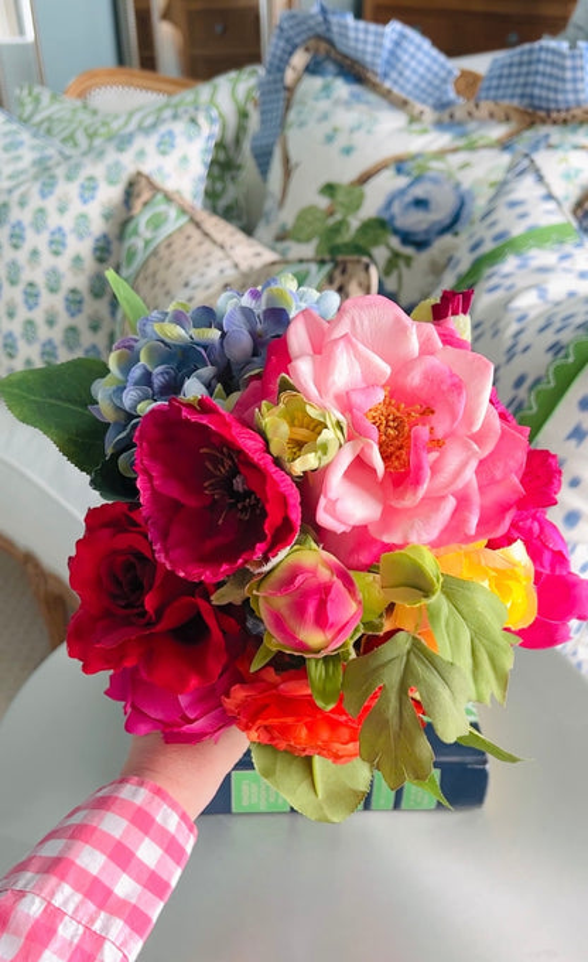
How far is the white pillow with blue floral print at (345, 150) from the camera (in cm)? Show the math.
Endpoints: (276, 143), (479, 215)
Real size ≈ 26.1 cm
Size in pixels = √((479 − 276)² + (215 − 143)²) = 215 px
Focal length ≈ 800 px
Depth = focal length × real size / size in pixels = 800 × 26.1 / 215 = 97.1 cm
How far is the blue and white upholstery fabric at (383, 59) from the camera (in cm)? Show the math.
Endpoints: (251, 150), (453, 69)
Real size ≈ 28.1 cm
Size in pixels = √((453 − 251)² + (150 − 69)²) = 218 px
Depth = focal length × real size / size in pixels = 800 × 28.1 / 218 = 103.1 cm
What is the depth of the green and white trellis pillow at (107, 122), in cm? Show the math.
Endpoints: (18, 117), (256, 117)
Real size ≈ 37.9 cm
Size in pixels = 256 − 18 = 238 px
Depth = focal length × real size / size in pixels = 800 × 37.9 / 238 = 127.4 cm
